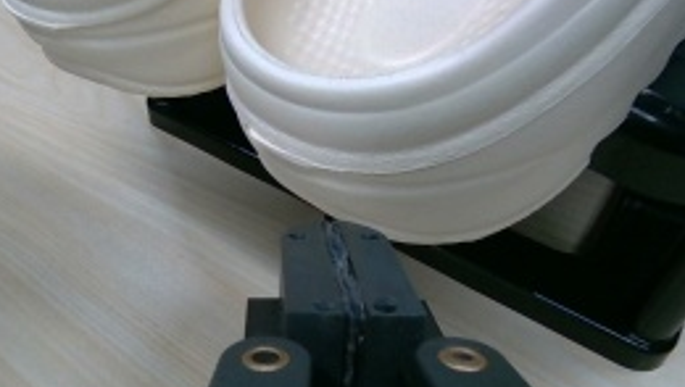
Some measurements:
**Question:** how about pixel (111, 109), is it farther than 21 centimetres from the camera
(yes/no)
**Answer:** Yes

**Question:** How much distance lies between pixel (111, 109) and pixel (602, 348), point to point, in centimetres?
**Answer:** roughly 27.2 centimetres

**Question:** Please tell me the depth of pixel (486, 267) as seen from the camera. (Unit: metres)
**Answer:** Maybe 0.237 metres.

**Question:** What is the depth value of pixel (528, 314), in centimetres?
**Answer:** I'd estimate 23.3 centimetres.

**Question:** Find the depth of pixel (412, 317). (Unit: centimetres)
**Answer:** I'd estimate 7.4 centimetres.

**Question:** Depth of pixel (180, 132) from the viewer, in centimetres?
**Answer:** Roughly 30.2 centimetres from the viewpoint.

